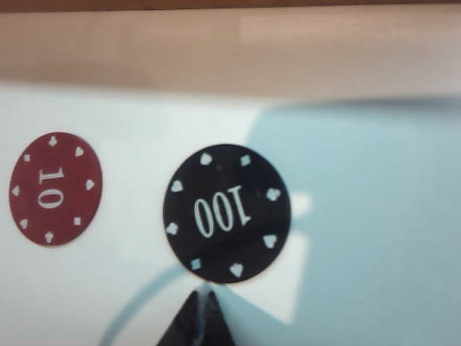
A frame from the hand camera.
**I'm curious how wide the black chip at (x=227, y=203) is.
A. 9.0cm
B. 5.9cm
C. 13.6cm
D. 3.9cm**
D. 3.9cm

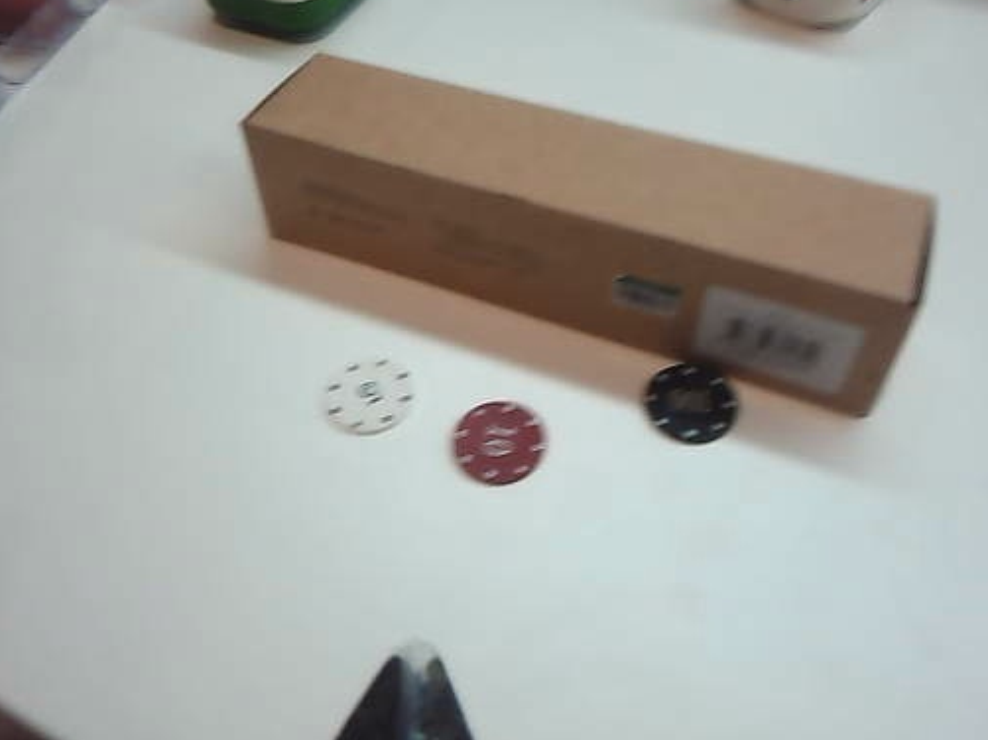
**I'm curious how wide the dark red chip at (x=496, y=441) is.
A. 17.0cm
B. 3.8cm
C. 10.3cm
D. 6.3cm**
B. 3.8cm

